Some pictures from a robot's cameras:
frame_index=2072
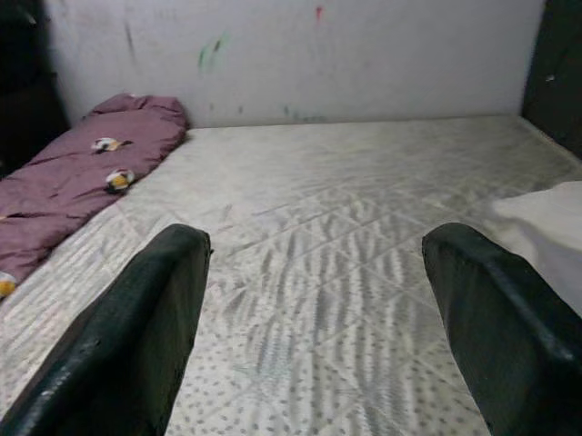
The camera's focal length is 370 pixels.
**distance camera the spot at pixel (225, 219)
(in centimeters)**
86.1

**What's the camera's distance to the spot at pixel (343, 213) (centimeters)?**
83.5

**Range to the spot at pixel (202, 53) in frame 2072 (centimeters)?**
135.0

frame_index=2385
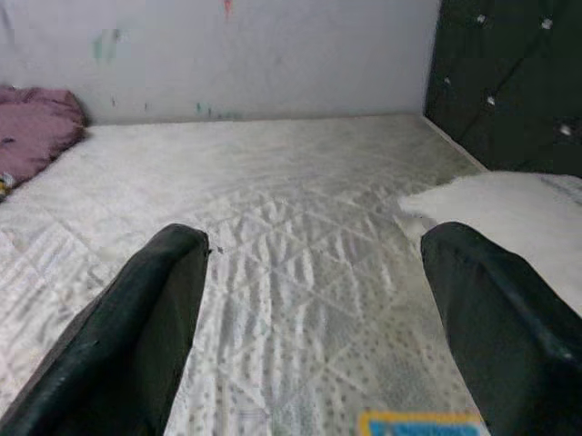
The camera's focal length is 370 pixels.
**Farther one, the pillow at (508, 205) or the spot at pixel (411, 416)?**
pillow at (508, 205)

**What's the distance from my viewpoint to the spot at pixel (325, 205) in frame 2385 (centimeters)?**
81.9

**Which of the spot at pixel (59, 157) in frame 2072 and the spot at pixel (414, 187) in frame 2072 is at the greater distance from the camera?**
spot at pixel (59, 157) in frame 2072

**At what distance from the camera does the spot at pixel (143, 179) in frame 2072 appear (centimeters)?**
110.5

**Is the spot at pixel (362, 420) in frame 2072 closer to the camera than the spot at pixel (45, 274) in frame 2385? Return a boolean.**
true

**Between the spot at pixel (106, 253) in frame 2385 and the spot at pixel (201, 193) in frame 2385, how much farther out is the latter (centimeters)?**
18.5

